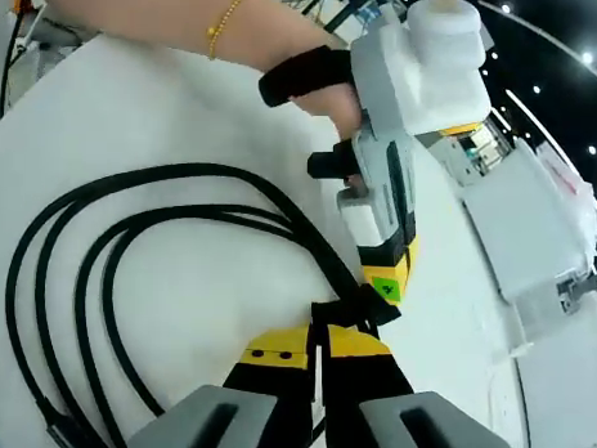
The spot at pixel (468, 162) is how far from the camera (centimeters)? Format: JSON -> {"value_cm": 240}
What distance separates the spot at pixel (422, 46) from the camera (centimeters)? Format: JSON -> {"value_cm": 10}
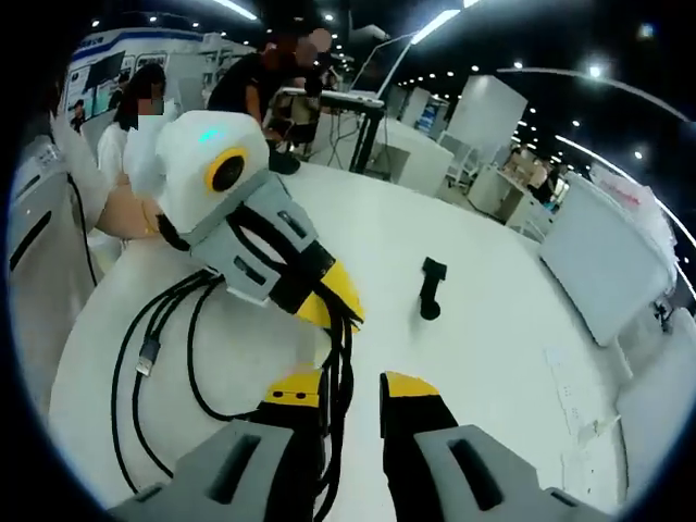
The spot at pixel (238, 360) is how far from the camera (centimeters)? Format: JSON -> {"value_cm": 15}
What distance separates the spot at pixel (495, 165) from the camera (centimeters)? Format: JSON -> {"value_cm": 316}
